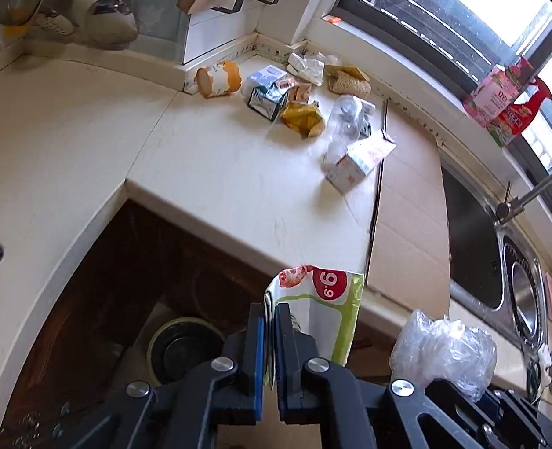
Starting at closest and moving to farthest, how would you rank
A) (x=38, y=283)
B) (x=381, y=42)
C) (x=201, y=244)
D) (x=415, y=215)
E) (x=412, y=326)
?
(x=412, y=326) < (x=38, y=283) < (x=201, y=244) < (x=415, y=215) < (x=381, y=42)

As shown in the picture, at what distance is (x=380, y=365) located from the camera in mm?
466

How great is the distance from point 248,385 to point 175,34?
16.65 inches

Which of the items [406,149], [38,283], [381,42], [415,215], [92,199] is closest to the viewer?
[38,283]

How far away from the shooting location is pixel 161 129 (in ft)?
1.053

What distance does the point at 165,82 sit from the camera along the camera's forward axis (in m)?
0.362

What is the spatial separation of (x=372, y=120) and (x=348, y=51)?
0.210 m

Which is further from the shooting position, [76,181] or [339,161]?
[339,161]

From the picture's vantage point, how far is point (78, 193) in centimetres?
24.1

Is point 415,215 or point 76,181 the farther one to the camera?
point 415,215

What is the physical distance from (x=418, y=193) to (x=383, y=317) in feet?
0.796

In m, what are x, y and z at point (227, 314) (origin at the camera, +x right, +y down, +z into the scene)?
(-0.107, 0.199, 0.571)

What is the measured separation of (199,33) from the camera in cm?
32.8

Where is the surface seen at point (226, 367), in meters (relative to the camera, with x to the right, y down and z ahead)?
(-0.014, 0.042, 0.072)

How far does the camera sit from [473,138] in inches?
22.45

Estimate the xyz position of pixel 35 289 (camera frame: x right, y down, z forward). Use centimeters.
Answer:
(-23.1, 5.8, 17.8)

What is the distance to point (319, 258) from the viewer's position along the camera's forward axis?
0.300 meters

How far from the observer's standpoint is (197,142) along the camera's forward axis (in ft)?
1.071

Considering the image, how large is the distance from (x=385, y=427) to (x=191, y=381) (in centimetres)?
5.7

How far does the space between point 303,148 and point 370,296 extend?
223 millimetres

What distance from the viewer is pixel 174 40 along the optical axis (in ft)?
1.025

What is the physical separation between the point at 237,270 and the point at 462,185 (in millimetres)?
615
